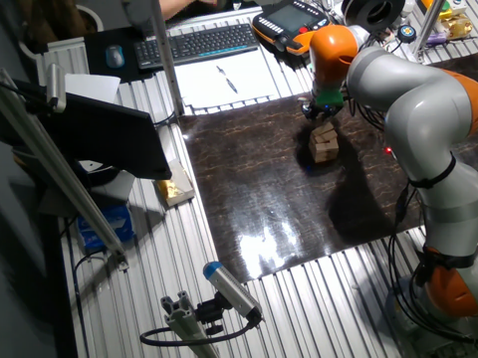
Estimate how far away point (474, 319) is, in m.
0.968
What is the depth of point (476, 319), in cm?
97.0
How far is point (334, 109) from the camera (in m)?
1.503
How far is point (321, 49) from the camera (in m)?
1.134
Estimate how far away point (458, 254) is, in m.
0.934
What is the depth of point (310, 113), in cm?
149.0
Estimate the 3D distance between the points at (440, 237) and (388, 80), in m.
0.355
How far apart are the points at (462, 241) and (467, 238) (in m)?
0.012
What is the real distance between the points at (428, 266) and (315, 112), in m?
0.677
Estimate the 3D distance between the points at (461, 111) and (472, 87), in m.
0.070
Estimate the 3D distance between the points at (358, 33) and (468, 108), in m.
0.433
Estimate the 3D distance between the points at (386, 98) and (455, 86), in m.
0.164
